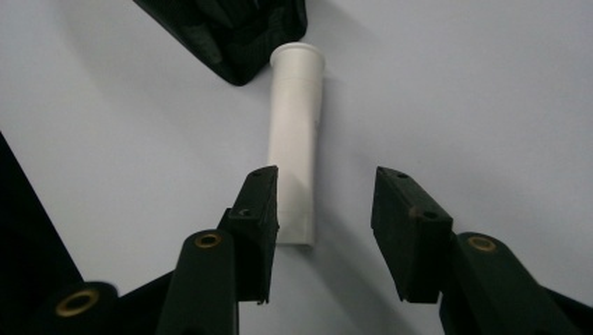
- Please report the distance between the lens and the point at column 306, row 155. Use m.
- Around 0.13 metres
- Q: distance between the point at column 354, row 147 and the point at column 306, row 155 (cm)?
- Around 3 centimetres
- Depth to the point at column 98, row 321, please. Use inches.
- Around 2 inches
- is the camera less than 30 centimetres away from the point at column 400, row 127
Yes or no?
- Yes
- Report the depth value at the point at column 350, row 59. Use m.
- Around 0.16 metres
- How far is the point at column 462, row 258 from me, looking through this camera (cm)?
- Around 6 centimetres
